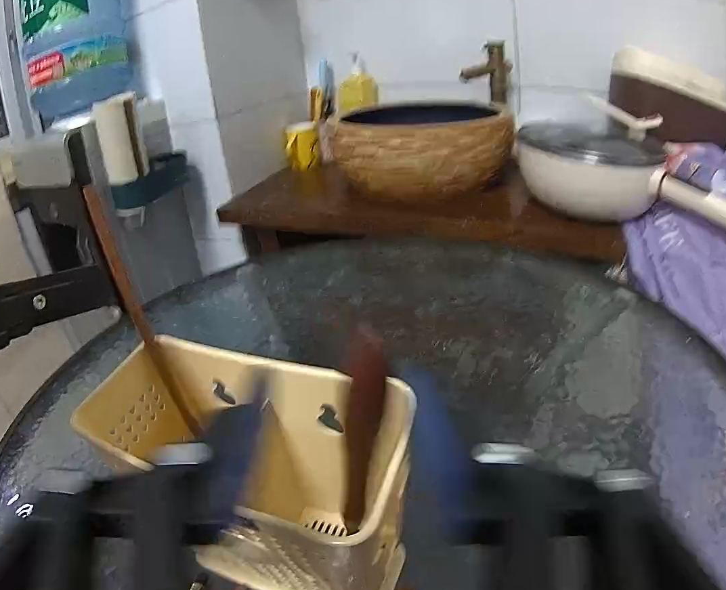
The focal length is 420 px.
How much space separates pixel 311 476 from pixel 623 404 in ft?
0.921

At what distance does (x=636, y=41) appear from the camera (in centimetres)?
70.5

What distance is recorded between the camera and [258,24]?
84.2 cm

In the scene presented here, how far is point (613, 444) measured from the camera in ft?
0.929

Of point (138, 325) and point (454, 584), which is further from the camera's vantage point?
point (454, 584)

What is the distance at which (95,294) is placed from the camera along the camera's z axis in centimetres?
14.6

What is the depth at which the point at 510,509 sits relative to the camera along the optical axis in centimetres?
7.2

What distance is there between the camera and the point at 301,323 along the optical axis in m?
0.472

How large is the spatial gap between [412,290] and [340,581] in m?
0.392

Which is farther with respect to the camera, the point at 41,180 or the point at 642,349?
the point at 41,180

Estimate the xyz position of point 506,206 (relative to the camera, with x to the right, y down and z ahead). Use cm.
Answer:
(25.6, -15.4, 70.0)

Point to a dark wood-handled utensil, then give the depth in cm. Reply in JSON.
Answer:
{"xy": [364, 419], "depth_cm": 15.9}

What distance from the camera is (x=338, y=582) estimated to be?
15.0 centimetres

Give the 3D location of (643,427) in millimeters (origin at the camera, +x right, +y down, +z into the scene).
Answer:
(243, 118, 288)

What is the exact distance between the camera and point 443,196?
28.72 inches

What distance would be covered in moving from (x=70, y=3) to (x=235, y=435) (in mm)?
948

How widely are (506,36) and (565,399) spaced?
2.927 ft

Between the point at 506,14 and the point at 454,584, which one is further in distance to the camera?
the point at 506,14
